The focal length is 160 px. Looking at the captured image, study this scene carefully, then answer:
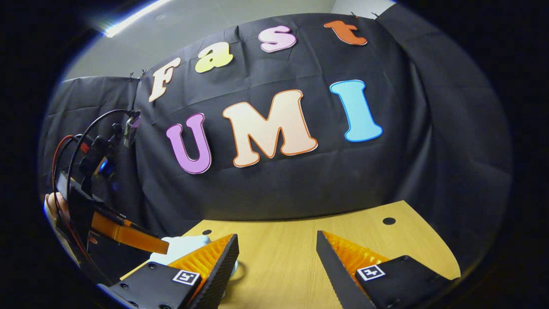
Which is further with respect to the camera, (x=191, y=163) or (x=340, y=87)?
(x=191, y=163)

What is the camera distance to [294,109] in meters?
0.631

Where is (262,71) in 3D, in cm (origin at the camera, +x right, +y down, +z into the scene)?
(-5.9, -45.3, 67.5)

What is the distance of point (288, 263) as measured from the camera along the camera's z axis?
16.10 inches

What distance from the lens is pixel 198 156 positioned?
0.723 metres

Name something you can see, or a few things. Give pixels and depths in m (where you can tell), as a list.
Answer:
- suitcase [181, 245]
- table [281, 282]: 0.320 m

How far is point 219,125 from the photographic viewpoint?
0.699 m

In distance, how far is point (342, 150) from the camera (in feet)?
1.958

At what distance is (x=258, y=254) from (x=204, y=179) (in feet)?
1.566

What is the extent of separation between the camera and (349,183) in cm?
60.8

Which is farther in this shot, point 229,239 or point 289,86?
point 289,86

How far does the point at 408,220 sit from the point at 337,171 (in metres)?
0.401

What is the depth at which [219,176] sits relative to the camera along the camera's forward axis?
717mm

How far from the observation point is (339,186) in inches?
24.34

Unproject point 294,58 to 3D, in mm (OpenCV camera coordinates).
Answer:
(95, -530, 644)

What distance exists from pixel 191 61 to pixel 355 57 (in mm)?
950

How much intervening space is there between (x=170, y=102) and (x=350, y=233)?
1194mm

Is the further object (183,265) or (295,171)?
(295,171)
